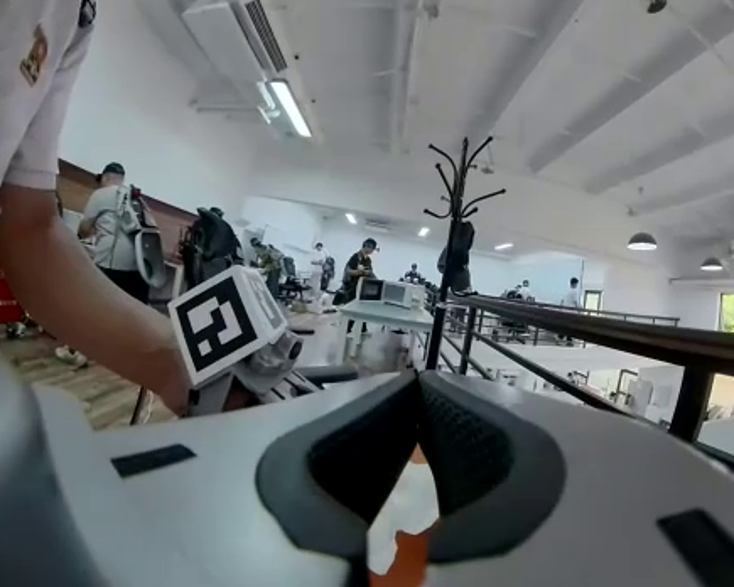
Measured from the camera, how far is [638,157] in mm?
2755

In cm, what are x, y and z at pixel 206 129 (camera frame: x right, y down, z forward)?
(-288.7, -262.9, 357.9)

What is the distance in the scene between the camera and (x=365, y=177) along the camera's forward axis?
500.9cm

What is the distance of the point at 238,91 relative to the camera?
3.14 m

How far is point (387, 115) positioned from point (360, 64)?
1.19m

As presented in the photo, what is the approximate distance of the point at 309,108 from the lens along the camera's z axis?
3.64m

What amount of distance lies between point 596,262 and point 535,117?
176.01 inches

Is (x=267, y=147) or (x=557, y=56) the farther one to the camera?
(x=267, y=147)

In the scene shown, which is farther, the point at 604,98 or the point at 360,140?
the point at 360,140

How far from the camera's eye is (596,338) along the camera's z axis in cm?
50.9

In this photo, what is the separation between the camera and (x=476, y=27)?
175.7 cm

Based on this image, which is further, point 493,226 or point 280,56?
point 493,226

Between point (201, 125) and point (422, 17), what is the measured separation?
3.82 m

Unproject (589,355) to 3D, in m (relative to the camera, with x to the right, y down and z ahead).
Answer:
(5.359, 1.807, 4.944)

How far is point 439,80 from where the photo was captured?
2770mm

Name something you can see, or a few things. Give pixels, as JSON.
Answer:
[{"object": "people", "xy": [361, 260]}]

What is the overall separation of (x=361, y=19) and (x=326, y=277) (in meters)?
5.06

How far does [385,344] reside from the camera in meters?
4.42
